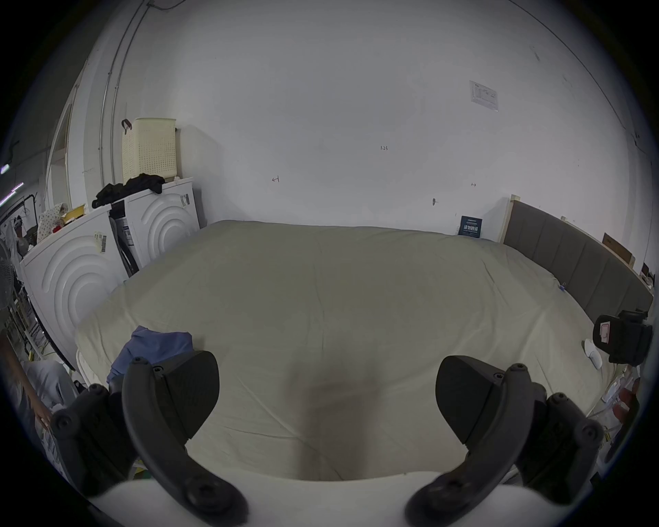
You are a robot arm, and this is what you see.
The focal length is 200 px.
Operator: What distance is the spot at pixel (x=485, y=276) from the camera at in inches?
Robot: Roughly 23.9 in.
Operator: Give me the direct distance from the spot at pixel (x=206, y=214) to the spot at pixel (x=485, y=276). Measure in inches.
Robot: Roughly 68.8 in.
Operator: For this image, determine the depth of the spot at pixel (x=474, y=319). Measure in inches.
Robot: Roughly 16.8 in.
